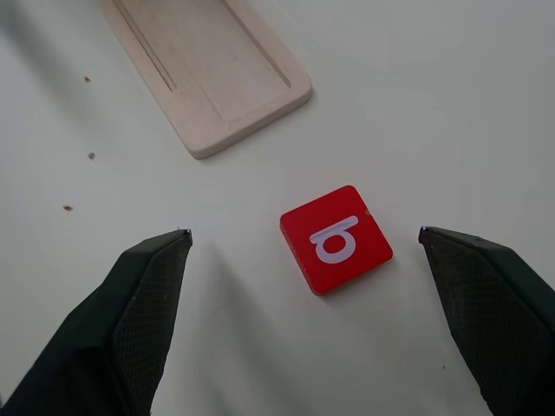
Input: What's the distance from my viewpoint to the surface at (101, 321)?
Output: 5.9 centimetres.
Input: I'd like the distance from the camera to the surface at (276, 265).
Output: Maybe 13.6 centimetres.
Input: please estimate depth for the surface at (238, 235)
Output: Around 14.2 centimetres.
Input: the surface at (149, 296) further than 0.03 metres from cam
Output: Yes
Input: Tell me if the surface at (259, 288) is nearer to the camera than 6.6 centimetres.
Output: No
